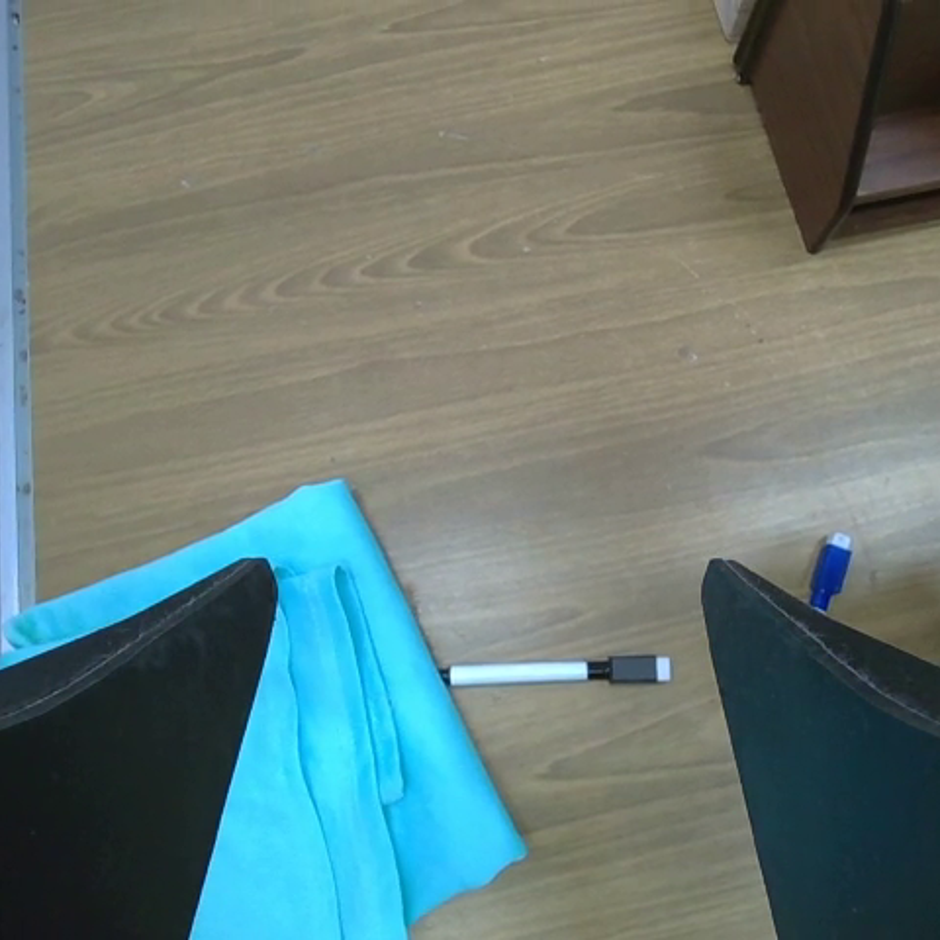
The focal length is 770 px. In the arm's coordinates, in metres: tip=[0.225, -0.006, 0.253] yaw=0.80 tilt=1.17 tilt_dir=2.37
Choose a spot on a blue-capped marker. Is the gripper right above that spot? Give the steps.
Blue-capped marker: at (837, 549)
Spot straight below the gripper: (512, 659)
Offset right in the picture ~ 0.161 m
Offset up in the picture ~ 0.051 m
Picture right, in the arm's axes = (cos(yaw), sin(yaw)) = (cos(0.80), sin(0.80)) = (0.697, 0.717)
Picture up, in the arm's axes = (-sin(yaw), cos(yaw)) = (-0.717, 0.697)
Move = offset right * picture right + offset up * picture up = 0.161 * (0.697, 0.717) + 0.051 * (-0.717, 0.697) = (0.076, 0.151) m
Goal = tip + move = (0.225, -0.006) + (0.076, 0.151) = (0.301, 0.145) m
Distance to move = sqrt(0.076**2 + 0.151**2) = 0.169 m
Lined up (within 0.02 m)? 0.169 >= 0.02, so no
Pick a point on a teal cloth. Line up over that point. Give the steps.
Teal cloth: at (363, 817)
Spot straight below the gripper: (512, 659)
Offset right in the picture ~ -0.067 m
Offset up in the picture ~ -0.070 m
Picture right, in the arm's axes = (cos(yaw), sin(yaw)) = (cos(0.80), sin(0.80)) = (0.697, 0.717)
Picture up, in the arm's axes = (-sin(yaw), cos(yaw)) = (-0.717, 0.697)
Move = offset right * picture right + offset up * picture up = -0.067 * (0.697, 0.717) + (-0.070) * (-0.717, 0.697) = (0.003, -0.097) m
Goal = tip + move = (0.225, -0.006) + (0.003, -0.097) = (0.228, -0.103) m
Distance to move = sqrt(0.003**2 + (-0.097)**2) = 0.097 m
Lined up before the move (within 0.02 m)? 0.097 >= 0.02, so no
